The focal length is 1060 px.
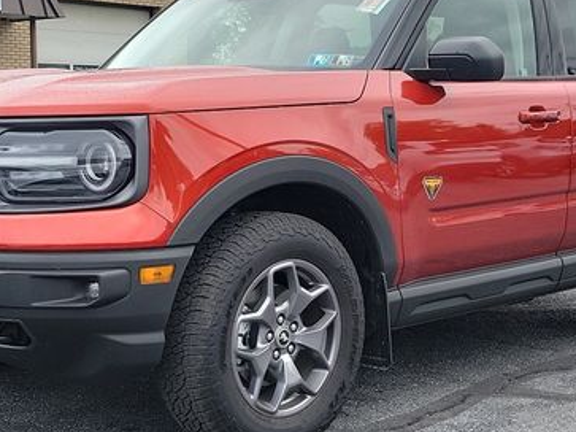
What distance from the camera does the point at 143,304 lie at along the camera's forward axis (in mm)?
3236

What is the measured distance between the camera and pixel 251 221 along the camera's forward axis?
3.59 metres

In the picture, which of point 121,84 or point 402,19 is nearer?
point 121,84

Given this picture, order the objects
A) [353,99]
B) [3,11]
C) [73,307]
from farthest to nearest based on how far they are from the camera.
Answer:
[3,11] → [353,99] → [73,307]

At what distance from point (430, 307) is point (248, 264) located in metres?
1.01

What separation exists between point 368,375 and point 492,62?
5.04 ft

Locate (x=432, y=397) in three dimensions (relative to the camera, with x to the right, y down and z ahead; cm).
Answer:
(60, 75, 442)

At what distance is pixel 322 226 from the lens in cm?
389

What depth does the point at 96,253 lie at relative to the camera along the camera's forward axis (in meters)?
3.17

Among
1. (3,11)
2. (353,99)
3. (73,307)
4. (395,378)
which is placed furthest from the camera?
(3,11)

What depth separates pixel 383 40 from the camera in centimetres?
415

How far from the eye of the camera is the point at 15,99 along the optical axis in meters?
3.28

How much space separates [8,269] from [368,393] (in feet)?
6.15

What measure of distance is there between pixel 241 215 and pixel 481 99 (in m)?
1.24

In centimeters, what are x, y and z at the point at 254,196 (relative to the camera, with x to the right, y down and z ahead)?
(-12, -7, 371)

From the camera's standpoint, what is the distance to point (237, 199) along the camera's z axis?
347 centimetres

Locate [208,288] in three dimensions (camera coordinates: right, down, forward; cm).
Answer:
(-25, 23, 340)

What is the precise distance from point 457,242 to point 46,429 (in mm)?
1738

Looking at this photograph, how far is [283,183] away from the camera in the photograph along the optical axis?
3636mm

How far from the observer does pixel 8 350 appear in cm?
331

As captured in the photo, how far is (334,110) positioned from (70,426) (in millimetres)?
1527

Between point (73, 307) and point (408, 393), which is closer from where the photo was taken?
point (73, 307)

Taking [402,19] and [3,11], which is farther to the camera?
[3,11]
